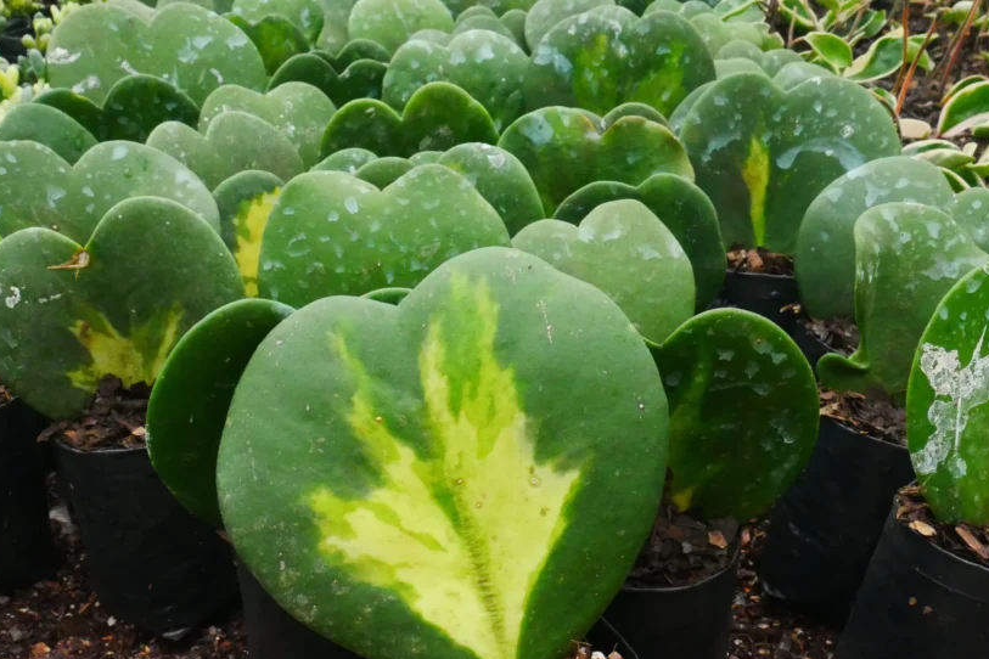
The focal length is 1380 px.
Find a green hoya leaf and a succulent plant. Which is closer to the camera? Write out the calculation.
Green hoya leaf: pixel (448, 466), depth ≈ 33.1 cm
Succulent plant: pixel (97, 302), depth ≈ 40.7 cm
Depths: 33.1 < 40.7
Closer to the camera: green hoya leaf
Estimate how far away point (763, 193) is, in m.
0.539
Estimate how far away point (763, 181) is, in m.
0.535
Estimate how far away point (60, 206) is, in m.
0.450
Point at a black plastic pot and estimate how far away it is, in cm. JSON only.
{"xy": [680, 651], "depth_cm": 39.2}
